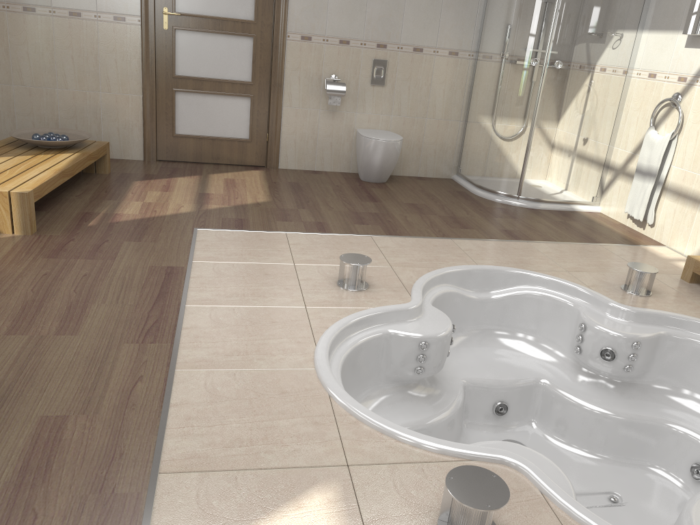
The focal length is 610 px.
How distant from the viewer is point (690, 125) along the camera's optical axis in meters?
3.82

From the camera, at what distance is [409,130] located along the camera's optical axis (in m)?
5.13

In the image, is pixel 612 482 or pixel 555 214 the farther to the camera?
pixel 555 214

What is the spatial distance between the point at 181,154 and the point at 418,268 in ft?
8.54

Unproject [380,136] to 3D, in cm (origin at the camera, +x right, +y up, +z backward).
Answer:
(24, 98, -469)

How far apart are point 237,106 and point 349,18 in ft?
3.67

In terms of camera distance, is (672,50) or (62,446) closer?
(62,446)

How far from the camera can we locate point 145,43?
4.50m

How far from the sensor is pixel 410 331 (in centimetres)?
254

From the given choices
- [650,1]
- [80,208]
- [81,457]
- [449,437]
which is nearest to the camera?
[81,457]

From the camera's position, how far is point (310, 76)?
190 inches

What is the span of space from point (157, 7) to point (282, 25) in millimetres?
920

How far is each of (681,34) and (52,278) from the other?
397cm

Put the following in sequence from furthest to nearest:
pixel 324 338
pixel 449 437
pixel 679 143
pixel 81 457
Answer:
pixel 679 143
pixel 449 437
pixel 324 338
pixel 81 457

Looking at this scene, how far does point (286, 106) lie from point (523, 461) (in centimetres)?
379

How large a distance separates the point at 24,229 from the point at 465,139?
11.4 feet

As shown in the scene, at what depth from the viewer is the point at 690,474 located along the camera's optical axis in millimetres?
2644

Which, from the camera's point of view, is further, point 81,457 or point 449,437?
point 449,437

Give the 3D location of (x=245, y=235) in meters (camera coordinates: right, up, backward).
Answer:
(-0.58, 0.15, -3.34)

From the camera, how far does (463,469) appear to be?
1464 mm

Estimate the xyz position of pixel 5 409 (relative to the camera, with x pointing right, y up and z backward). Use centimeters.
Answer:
(-98, -42, -172)

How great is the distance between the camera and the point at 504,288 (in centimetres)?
323

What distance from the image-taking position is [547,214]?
447cm
